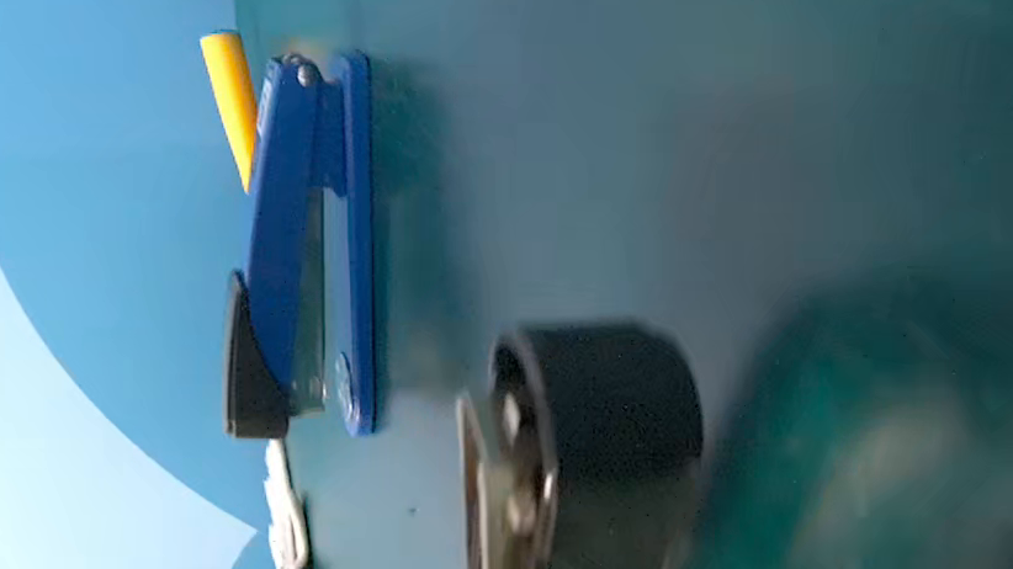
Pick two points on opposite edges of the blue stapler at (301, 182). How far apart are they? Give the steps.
Real size ≈ 13.2 cm
Opposite edges: (301, 57), (301, 408)
Apparent size = 408 - 57 = 351 px
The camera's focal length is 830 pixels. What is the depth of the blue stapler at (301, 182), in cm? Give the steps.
Depth = focal length × real size / apparent size = 830 × 13.2 / 351 = 31.2 cm
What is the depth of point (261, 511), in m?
0.746
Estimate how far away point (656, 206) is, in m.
0.147
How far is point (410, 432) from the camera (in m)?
0.307
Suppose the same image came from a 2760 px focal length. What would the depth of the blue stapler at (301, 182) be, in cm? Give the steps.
Depth = focal length × real size / apparent size = 2760 × 13.2 / 351 = 103.8 cm
